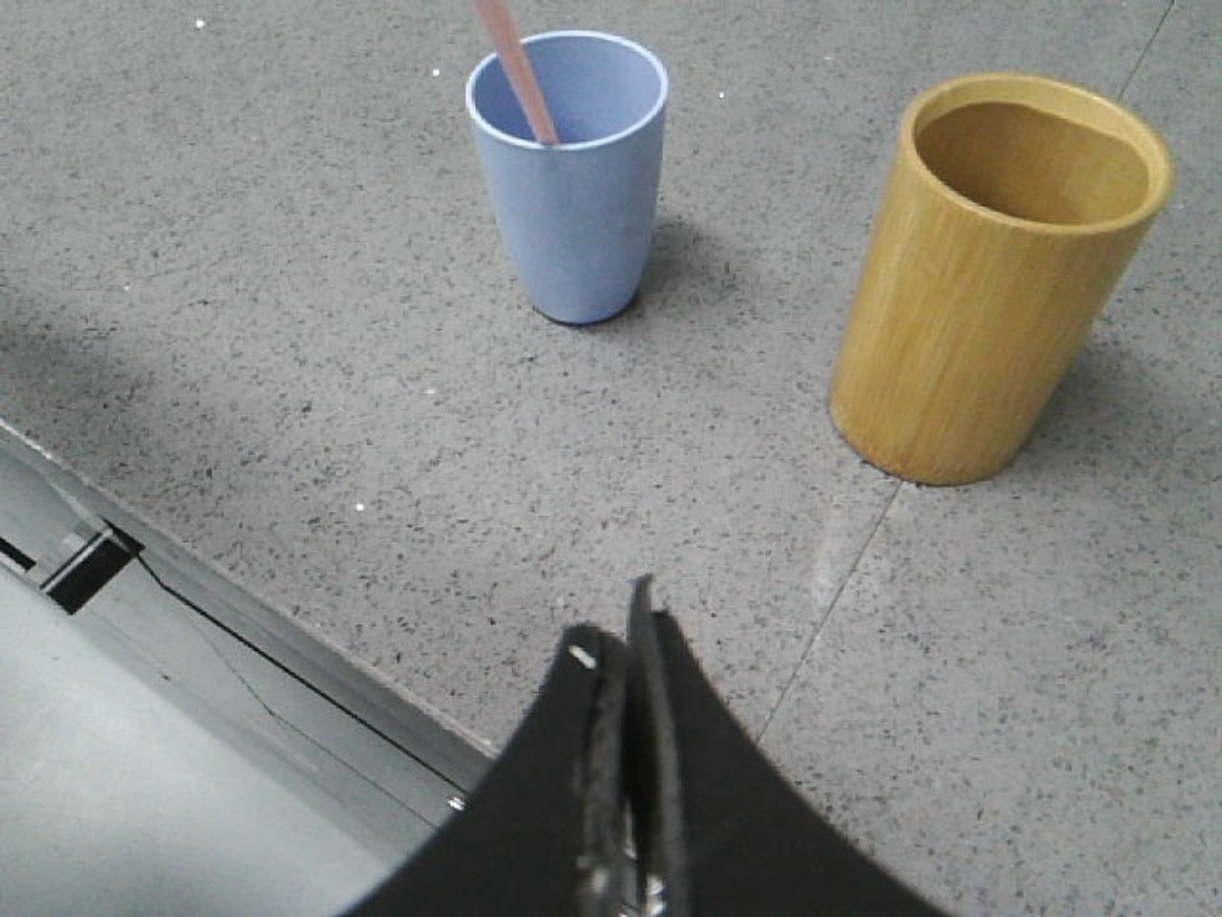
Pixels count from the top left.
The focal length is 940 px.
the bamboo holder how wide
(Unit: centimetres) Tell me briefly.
About 7.8 centimeters across.
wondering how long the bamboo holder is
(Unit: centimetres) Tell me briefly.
Roughly 14.7 centimeters at its longest.
